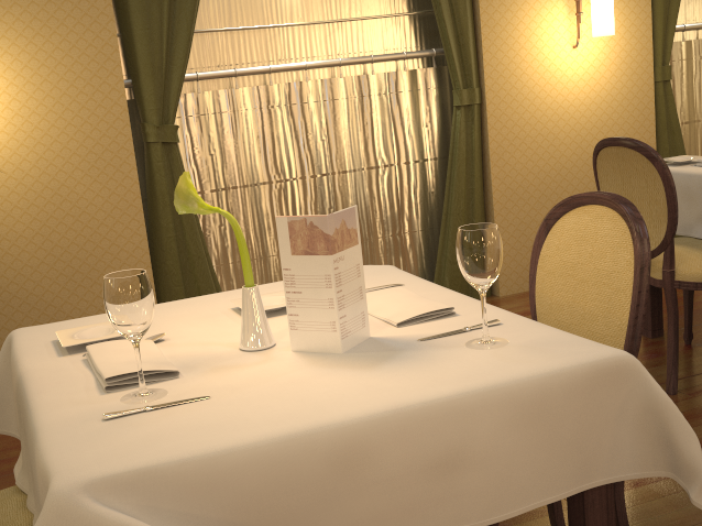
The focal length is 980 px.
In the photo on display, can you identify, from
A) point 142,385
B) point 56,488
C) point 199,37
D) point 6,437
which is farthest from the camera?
point 199,37

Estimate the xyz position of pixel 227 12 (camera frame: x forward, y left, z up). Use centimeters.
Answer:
(476, 60, 121)

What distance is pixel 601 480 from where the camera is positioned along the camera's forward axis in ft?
5.81

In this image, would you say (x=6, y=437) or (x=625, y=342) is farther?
(x=6, y=437)

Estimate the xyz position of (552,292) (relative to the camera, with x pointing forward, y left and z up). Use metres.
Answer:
(2.40, -0.50, -0.07)

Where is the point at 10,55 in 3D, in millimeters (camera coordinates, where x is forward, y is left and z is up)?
(4210, 1458, 888)

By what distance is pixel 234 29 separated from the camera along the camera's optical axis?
474cm

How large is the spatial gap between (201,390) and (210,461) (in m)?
0.31

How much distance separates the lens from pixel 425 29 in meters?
5.17

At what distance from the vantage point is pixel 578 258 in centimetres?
232

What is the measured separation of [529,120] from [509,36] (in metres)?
0.45

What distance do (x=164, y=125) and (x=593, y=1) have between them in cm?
224

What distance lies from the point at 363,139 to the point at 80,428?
3615 mm

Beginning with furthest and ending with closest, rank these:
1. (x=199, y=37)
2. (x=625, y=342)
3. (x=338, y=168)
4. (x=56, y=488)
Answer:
1. (x=338, y=168)
2. (x=199, y=37)
3. (x=625, y=342)
4. (x=56, y=488)

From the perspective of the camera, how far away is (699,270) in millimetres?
3549

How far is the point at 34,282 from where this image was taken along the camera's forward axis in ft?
14.4

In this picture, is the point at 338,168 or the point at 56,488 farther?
the point at 338,168

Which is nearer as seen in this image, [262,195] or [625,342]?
[625,342]

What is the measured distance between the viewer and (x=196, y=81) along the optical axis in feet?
15.6

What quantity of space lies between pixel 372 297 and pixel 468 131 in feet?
9.95

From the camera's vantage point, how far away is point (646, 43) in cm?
543

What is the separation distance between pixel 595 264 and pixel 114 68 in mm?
2811

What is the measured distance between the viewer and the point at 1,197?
168 inches
